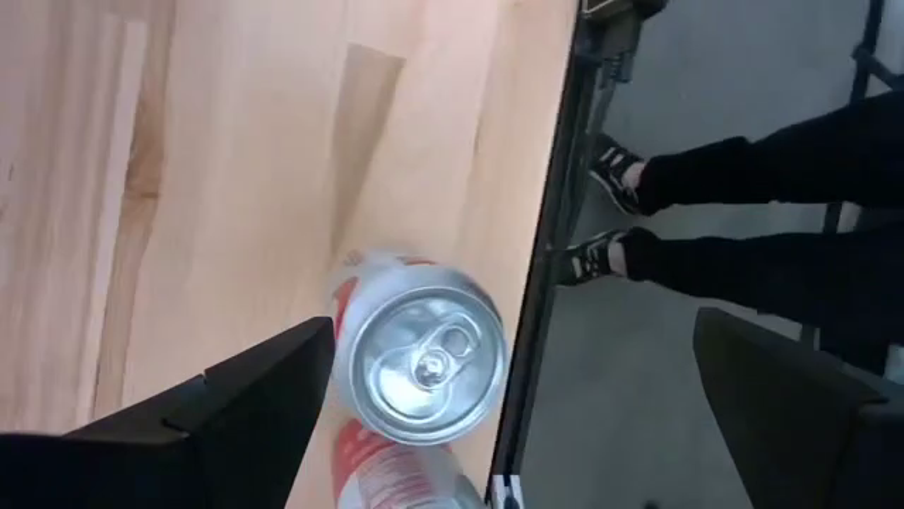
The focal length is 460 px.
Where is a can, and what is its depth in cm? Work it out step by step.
Location: (418, 365)
Opposite edges: (419, 258), (419, 444)
Span in pixels = 444 - 258 = 186 px
True span ≈ 6.6 cm
Distance from the camera = focal length · true span / span in pixels = 460 · 6.6 / 186 = 16.3 cm
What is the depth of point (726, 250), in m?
0.887
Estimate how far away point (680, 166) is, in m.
1.054
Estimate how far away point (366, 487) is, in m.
0.202
